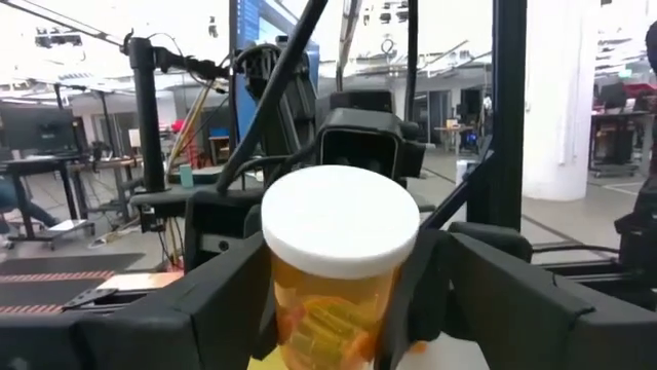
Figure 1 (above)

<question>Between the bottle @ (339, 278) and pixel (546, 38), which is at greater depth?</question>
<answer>pixel (546, 38)</answer>
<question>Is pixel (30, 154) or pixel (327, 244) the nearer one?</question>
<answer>pixel (327, 244)</answer>
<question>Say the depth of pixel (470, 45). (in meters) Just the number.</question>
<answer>4.39</answer>
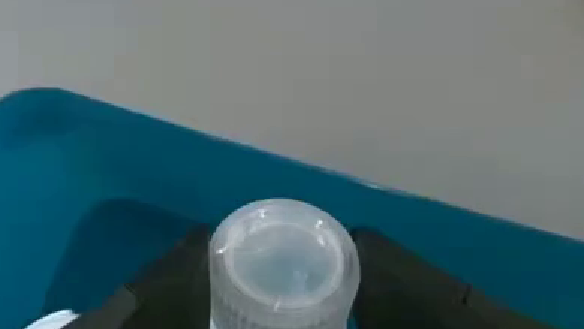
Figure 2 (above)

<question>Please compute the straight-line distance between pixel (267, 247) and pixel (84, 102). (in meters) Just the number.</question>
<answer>0.07</answer>
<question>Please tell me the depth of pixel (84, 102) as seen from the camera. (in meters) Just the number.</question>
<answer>0.13</answer>
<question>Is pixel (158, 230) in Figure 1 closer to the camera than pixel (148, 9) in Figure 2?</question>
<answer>No</answer>
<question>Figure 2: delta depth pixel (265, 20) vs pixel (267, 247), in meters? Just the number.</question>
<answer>0.13</answer>
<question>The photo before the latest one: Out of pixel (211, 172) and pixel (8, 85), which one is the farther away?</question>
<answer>pixel (8, 85)</answer>
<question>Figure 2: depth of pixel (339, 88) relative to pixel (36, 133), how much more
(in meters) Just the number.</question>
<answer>0.09</answer>
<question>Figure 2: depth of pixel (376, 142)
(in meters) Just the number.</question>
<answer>0.21</answer>
